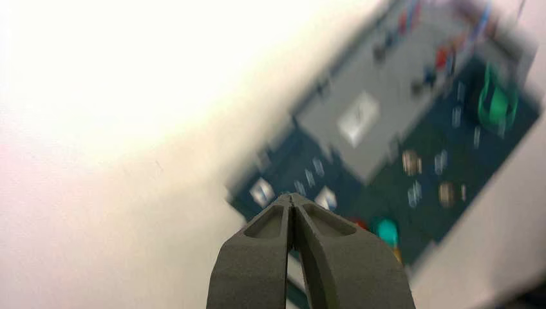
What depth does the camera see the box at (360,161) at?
295 mm
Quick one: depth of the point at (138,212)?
281 mm
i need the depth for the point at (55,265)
273 mm
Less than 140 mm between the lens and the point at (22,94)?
nope
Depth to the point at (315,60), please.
302 mm
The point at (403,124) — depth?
300 mm
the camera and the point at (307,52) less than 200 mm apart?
nope
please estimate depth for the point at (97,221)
277 mm
